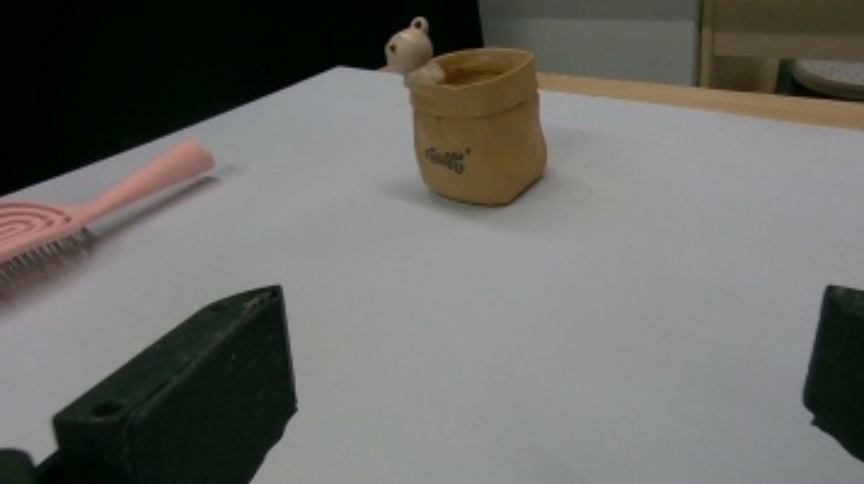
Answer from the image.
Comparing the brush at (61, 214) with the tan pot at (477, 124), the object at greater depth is the brush.
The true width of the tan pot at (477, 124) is 7.6 centimetres.
